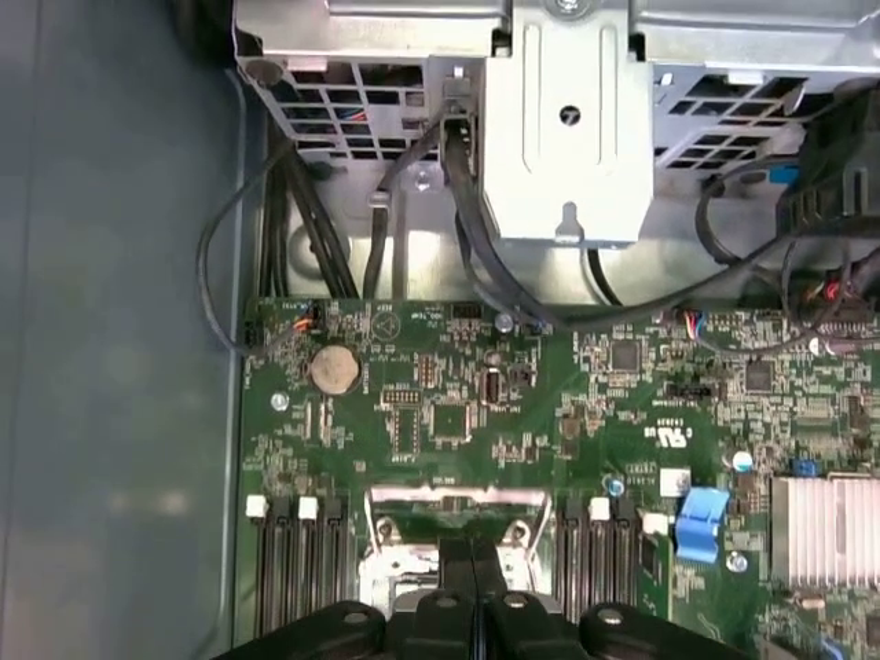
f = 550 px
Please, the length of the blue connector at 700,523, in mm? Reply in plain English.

Based on the photo, the length of the blue connector at 700,523 is estimated at 32 mm.

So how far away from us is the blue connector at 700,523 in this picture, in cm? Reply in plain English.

The camera sees the blue connector at 700,523 at a depth of 22.5 cm.

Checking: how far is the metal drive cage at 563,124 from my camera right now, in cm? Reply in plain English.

From the lens, the metal drive cage at 563,124 is about 15.3 cm away.

